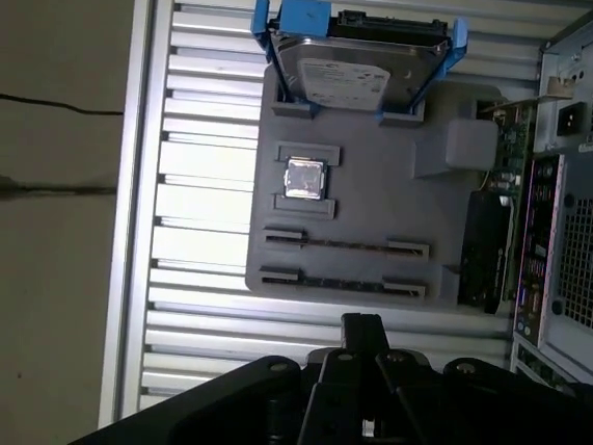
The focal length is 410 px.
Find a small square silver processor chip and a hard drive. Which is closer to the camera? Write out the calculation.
Small square silver processor chip: pixel (305, 174), depth ≈ 35.8 cm
Hard drive: pixel (354, 60), depth ≈ 24.6 cm
Compare the depths: 24.6 < 35.8
Closer to the camera: hard drive
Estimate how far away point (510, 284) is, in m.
0.37
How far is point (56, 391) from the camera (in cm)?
117.6
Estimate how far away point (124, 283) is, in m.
0.37
